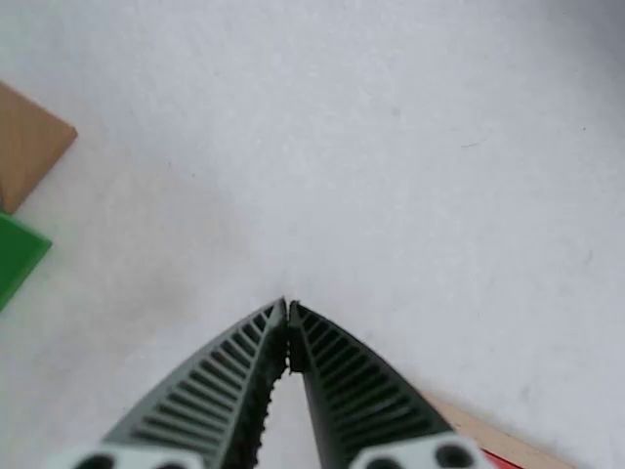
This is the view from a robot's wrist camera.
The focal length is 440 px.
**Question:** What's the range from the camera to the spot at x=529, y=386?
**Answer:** 19.6 centimetres.

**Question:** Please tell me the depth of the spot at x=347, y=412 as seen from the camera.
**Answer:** 8.6 centimetres.

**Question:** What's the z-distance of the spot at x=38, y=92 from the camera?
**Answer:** 15.3 centimetres.

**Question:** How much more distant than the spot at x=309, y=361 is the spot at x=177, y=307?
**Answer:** 5.5 centimetres.

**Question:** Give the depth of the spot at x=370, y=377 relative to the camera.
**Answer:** 9.3 centimetres.

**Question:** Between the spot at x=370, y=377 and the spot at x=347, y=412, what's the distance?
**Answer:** 1.0 centimetres.

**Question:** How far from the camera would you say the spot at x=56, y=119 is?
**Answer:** 14.7 centimetres.

